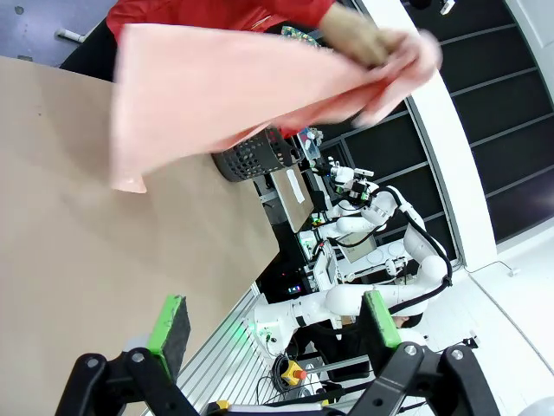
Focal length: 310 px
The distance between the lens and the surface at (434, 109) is 407.6cm.
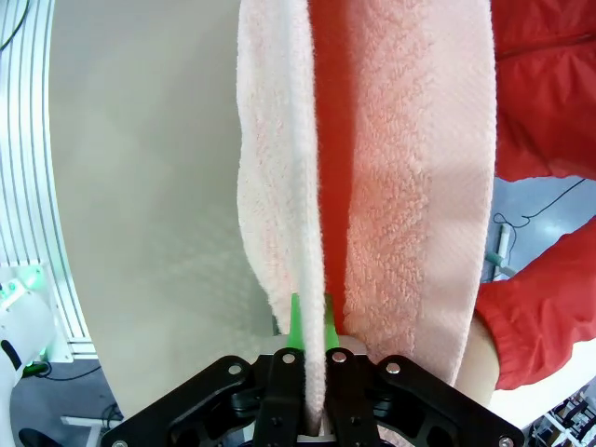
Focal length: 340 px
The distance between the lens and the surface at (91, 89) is 37.7cm.
